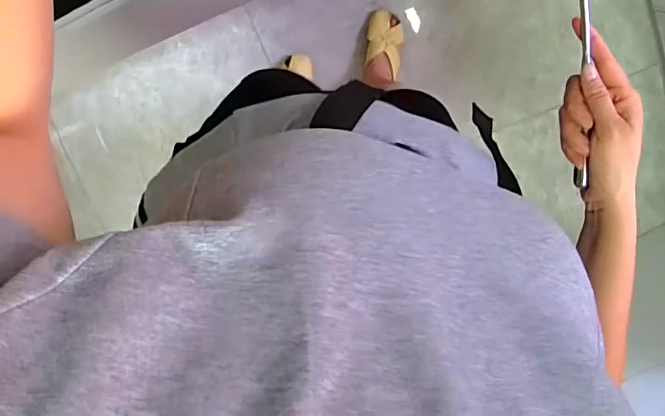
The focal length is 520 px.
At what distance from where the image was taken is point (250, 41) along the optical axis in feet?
4.40

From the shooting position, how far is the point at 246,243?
21.3 centimetres

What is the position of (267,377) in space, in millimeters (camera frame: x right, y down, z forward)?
(-21, 62, 181)

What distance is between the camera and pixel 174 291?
0.20m

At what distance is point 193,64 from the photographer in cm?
140.2

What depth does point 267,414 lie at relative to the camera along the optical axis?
0.562 ft

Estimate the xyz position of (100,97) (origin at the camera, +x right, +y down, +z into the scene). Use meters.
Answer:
(-0.726, -0.336, 1.470)

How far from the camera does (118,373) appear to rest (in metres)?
0.17

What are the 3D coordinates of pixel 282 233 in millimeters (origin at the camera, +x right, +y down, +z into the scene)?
(-21, 11, 218)

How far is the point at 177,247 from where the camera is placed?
0.21m

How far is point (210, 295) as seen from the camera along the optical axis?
20.1cm

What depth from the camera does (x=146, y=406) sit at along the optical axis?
0.17m
